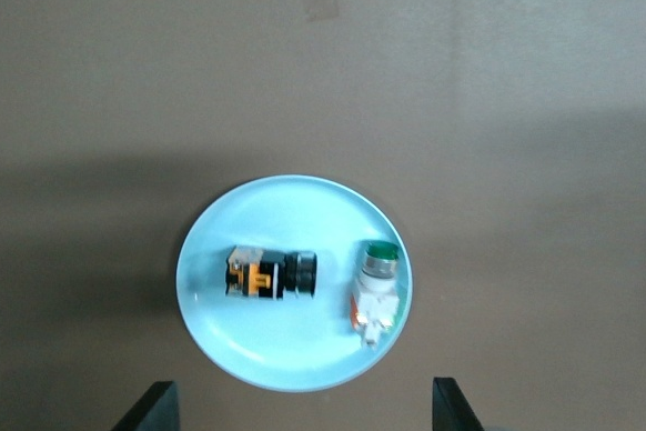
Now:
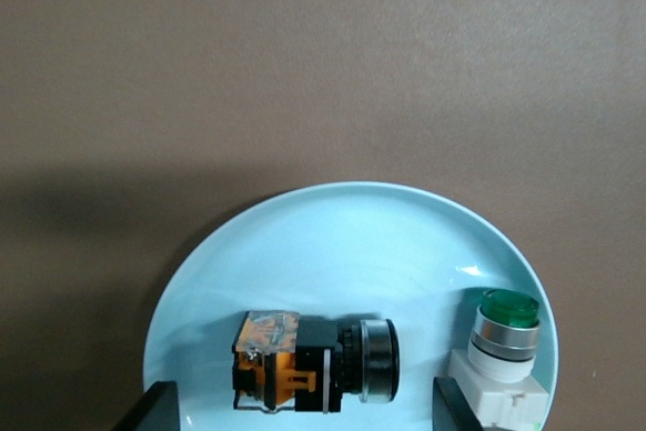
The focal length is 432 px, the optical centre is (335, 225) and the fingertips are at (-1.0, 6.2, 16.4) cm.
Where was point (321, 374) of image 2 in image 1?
[272, 277]
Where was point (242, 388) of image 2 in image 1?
[230, 281]
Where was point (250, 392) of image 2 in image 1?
[235, 284]
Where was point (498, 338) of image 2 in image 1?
[373, 265]
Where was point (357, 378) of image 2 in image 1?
[293, 281]
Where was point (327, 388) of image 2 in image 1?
[276, 285]
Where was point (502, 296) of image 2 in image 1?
[379, 244]
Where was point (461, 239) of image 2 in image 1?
[360, 212]
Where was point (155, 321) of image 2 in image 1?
[184, 248]
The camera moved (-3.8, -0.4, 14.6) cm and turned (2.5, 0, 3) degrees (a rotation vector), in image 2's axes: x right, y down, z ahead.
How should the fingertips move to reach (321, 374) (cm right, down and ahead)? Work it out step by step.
Match in image 1: (272, 277)
Lens distortion: small
Corrected for the turn = (272, 277) rotated by (-2.5, 0, -3) degrees = (275, 299)
Parallax in y = 299 - 374 = -75 px
Pixels from centre = 299 - 225 = 74 px
Depth = (focal length * move down - pixels from centre * move ahead) / parallax = (432 * (-0.4) - 74 * 14.6) / (-75) = (-172.8 - 1080.4) / (-75) = -1253.2 / (-75) = 16.7 cm
Right of the camera = (x - centre x) * depth / focal length = (321 - 335) * 16.7 / 432 = -0.5 cm
Down from the camera = (y - centre y) * depth / focal length = (374 - 225) * 16.7 / 432 = 5.8 cm
From the fingertips = (right, down, depth) - fingertips = (-0.5, 5.8, 16.7) - (-1.0, 6.2, 16.4) = (0.5, -0.4, 0.3) cm
Between the fingers? yes
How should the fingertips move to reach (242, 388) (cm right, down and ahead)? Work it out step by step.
Match in image 1: (230, 281)
Lens distortion: small
Corrected for the turn = (230, 281) rotated by (-2.5, 0, -3) degrees = (233, 306)
Parallax in y = 306 - 388 = -82 px
Pixels from centre = 306 - 225 = 81 px
Depth = (focal length * move down - pixels from centre * move ahead) / parallax = (432 * (-0.4) - 81 * 14.6) / (-82) = (-172.8 - 1182.6) / (-82) = -1355.4 / (-82) = 16.5 cm
Right of the camera = (x - centre x) * depth / focal length = (242 - 335) * 16.5 / 432 = -3.6 cm
Down from the camera = (y - centre y) * depth / focal length = (388 - 225) * 16.5 / 432 = 6.2 cm
From the fingertips = (right, down, depth) - fingertips = (-3.6, 6.2, 16.5) - (-1.0, 6.2, 16.4) = (-2.6, 0.0, 0.1) cm
Between the fingers? maybe
